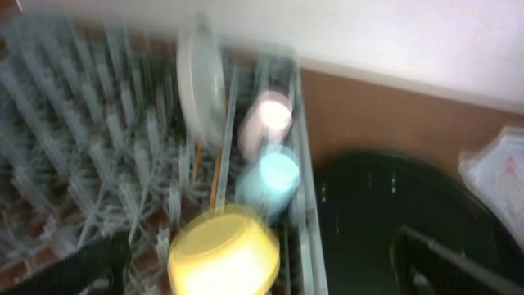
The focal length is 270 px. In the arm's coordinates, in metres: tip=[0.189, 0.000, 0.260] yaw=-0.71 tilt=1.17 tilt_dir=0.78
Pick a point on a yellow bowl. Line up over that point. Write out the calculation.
Yellow bowl: pixel (224, 255)
Going straight down, the gripper lands: below the picture
Gap right in the picture ≈ -0.004 m
Gap up in the picture ≈ 0.046 m
Picture right, in the arm's axes = (cos(yaw), sin(yaw)) = (cos(-0.71), sin(-0.71)) = (0.758, -0.652)
Picture up, in the arm's axes = (-sin(yaw), cos(yaw)) = (0.652, 0.758)
Move = gap right × picture right + gap up × picture up = -0.004 × (0.758, -0.652) + 0.046 × (0.652, 0.758) = (0.027, 0.037) m
Target = tip + move = (0.189, 0.000) + (0.027, 0.037) = (0.216, 0.037) m
Length of the move = √(0.027² + 0.037²) = 0.046 m
Lined up before the move (within 0.02 m)? 0.046 ≥ 0.02, so no
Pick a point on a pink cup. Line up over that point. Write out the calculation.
Pink cup: pixel (268, 120)
Going straight down, the gripper lands: below the picture
Gap right in the picture ≈ 0.040 m
Gap up in the picture ≈ 0.242 m
Picture right, in the arm's axes = (cos(yaw), sin(yaw)) = (cos(-0.71), sin(-0.71)) = (0.758, -0.652)
Picture up, in the arm's axes = (-sin(yaw), cos(yaw)) = (0.652, 0.758)
Move = gap right × picture right + gap up × picture up = 0.040 × (0.758, -0.652) + 0.242 × (0.652, 0.758) = (0.188, 0.157) m
Target = tip + move = (0.189, 0.000) + (0.188, 0.157) = (0.377, 0.157) m
Length of the move = √(0.188² + 0.157²) = 0.245 m
Lined up before the move (within 0.02 m)? 0.245 ≥ 0.02, so no
